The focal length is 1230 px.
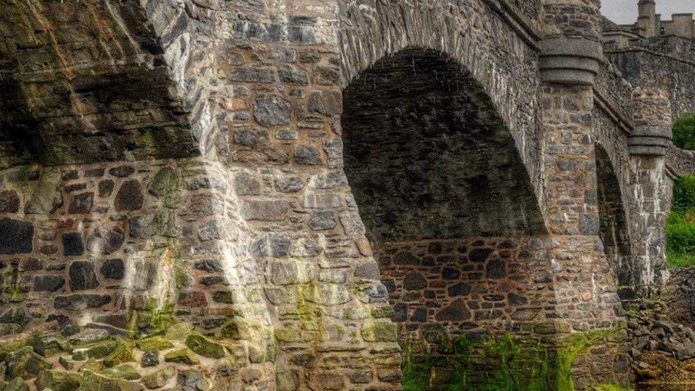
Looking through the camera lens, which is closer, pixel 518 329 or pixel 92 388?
pixel 92 388

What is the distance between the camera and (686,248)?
91.3ft

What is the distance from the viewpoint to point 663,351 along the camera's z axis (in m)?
20.6

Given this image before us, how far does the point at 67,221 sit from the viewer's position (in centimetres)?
753

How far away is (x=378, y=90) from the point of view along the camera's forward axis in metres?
12.9

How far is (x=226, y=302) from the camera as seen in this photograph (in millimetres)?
7024

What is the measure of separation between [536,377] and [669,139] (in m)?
8.17

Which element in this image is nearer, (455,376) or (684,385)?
(455,376)

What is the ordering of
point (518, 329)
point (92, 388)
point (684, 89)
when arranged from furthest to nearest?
point (684, 89) → point (518, 329) → point (92, 388)

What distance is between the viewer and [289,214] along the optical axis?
25.1ft

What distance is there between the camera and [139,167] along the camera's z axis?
7.40m

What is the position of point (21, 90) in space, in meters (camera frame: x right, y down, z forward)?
(-1.94, -0.62, 7.33)

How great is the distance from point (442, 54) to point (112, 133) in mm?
4910

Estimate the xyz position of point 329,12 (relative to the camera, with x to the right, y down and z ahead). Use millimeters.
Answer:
(-121, -1189, 8007)

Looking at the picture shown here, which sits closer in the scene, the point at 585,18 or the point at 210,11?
the point at 210,11

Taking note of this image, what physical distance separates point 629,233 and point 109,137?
1575cm

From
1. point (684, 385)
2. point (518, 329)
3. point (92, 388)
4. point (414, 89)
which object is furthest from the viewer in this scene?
point (684, 385)

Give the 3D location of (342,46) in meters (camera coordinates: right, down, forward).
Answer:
(-0.04, -1.02, 8.42)

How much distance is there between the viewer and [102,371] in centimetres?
620

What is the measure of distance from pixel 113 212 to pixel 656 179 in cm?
1667

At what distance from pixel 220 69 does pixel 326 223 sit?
3.84 feet

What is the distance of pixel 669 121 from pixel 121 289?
1647 cm

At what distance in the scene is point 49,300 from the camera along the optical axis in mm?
7404
